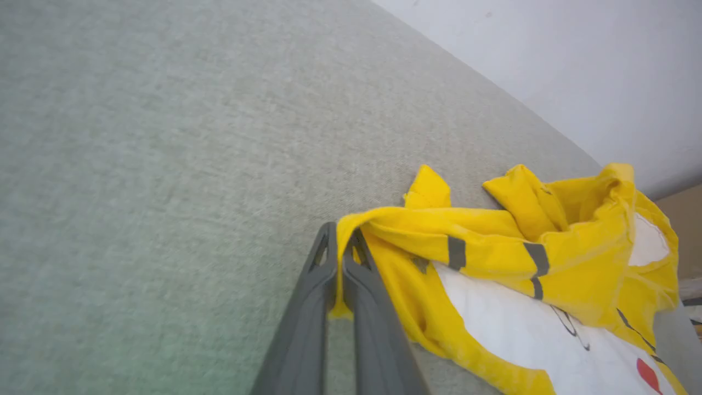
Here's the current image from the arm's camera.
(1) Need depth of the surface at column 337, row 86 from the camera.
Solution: 0.180 m
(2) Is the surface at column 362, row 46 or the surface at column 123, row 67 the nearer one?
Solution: The surface at column 123, row 67
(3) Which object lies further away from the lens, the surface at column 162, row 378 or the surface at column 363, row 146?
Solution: The surface at column 363, row 146
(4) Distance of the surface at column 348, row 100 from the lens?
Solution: 0.178 m
